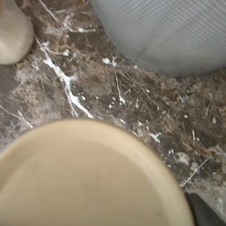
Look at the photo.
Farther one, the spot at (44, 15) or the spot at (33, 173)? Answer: The spot at (44, 15) sits farther back.
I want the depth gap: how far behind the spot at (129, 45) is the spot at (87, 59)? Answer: 6.9 cm.
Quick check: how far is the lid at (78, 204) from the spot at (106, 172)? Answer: Somewhere around 1.3 cm.
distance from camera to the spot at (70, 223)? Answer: 8.0 cm or so.
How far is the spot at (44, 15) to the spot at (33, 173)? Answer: Roughly 32.7 cm.
